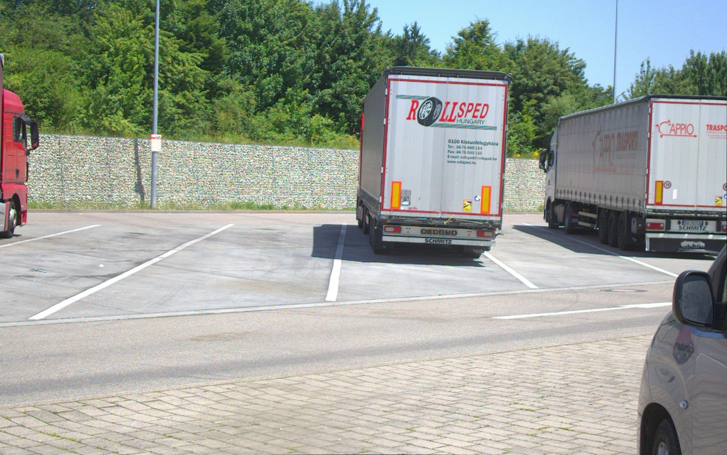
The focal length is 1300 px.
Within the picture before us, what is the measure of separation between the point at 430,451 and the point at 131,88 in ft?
148

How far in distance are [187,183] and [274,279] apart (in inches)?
1099

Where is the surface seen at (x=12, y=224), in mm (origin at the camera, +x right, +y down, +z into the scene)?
(-7691, 35, 28596)

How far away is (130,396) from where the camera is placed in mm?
9449

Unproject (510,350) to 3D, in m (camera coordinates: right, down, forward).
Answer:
(1.48, 1.25, 12.82)

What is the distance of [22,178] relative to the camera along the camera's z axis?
2947 centimetres

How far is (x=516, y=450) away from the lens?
7401 mm

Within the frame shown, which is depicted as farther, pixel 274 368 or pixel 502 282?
pixel 502 282

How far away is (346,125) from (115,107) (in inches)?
492

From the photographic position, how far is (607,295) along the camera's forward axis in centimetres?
2126

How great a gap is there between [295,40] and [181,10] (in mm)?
5594

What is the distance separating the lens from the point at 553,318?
16.6 meters

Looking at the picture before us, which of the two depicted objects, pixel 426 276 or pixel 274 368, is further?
pixel 426 276

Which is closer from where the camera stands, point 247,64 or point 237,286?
point 237,286

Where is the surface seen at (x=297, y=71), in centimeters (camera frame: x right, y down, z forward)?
(-283, -663, 5731)

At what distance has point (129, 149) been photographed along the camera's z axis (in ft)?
157

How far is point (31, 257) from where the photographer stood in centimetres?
2437

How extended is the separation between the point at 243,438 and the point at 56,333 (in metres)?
7.23

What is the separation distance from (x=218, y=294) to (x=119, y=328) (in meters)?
4.54

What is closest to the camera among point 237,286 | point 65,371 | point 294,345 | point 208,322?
point 65,371

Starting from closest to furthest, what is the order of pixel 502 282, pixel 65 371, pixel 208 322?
1. pixel 65 371
2. pixel 208 322
3. pixel 502 282

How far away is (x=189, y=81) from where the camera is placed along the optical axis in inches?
2087

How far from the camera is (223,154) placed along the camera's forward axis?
2009 inches
